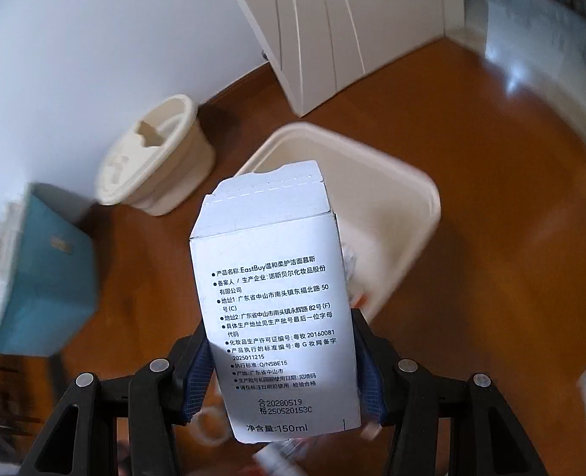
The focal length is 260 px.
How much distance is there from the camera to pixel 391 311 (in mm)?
428

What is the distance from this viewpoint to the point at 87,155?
663 mm

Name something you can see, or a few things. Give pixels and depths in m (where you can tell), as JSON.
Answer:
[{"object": "teal box", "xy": [45, 271]}, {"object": "tall white carton", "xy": [276, 318], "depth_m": 0.091}, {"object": "square cream bin", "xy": [371, 194]}, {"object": "white door", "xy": [328, 32], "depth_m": 0.549}, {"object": "lid", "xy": [152, 160], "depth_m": 0.562}]

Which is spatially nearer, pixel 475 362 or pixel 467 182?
pixel 475 362

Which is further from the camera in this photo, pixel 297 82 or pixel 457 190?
pixel 297 82

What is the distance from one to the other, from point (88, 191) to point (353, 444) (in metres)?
1.093

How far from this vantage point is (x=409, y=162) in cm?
52.9

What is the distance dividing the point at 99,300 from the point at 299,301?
0.901 metres

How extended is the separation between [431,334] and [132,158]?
2.696 feet

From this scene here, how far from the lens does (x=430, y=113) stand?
1.858 feet

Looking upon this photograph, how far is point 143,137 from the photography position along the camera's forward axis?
65.0cm

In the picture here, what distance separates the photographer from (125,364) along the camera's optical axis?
56.2 centimetres

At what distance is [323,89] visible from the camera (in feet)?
2.199

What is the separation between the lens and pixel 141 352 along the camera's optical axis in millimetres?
558

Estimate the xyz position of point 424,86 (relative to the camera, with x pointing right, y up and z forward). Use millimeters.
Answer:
(387, 444, 610)

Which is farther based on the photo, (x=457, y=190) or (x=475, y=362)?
(x=457, y=190)

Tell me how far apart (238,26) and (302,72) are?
0.310 m

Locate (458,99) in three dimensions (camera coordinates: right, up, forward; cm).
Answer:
(46.2, 38.6, 55.6)
